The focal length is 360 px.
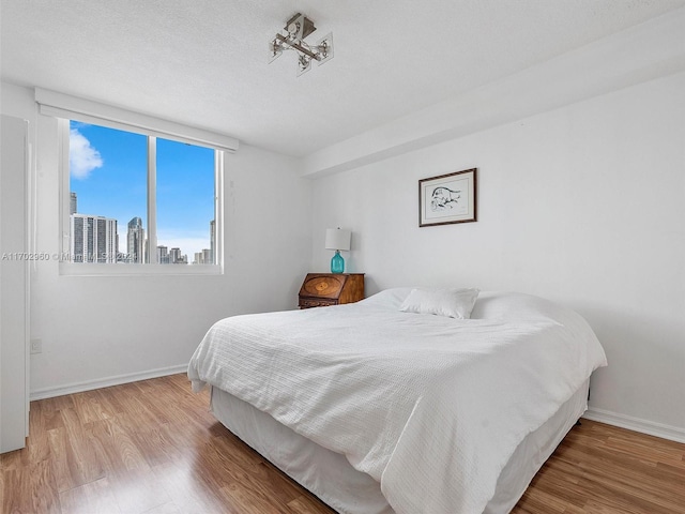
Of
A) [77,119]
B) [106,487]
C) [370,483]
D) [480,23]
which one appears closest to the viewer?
[370,483]

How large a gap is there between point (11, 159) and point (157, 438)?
6.05 feet

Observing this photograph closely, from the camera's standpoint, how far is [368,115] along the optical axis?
337cm

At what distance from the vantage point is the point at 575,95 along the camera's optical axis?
8.29 feet

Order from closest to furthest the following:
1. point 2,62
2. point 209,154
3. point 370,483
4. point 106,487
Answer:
1. point 370,483
2. point 106,487
3. point 2,62
4. point 209,154

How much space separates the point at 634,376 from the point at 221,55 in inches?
137

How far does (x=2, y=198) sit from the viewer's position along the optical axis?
6.61 feet

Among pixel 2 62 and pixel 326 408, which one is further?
pixel 2 62

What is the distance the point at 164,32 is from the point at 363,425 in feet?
7.96

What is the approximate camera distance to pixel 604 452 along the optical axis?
203 centimetres

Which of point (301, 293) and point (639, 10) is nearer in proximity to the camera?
point (639, 10)

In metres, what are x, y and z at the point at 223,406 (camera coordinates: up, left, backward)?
(-0.95, 0.76, -2.29)

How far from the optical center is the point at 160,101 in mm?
3041

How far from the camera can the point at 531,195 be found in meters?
2.86

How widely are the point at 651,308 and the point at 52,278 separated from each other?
14.5 feet

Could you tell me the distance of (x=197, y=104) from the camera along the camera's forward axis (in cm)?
311

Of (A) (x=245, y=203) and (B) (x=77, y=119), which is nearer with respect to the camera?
(B) (x=77, y=119)

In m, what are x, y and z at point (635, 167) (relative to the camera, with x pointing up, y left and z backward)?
(0.59, -1.94, -2.38)

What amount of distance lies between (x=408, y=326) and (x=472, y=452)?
1104 millimetres

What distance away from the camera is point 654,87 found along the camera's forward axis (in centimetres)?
232

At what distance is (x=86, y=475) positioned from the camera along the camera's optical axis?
180 centimetres

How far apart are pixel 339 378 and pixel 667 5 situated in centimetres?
263

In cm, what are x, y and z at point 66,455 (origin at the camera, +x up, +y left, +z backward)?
(-111, 154, -200)
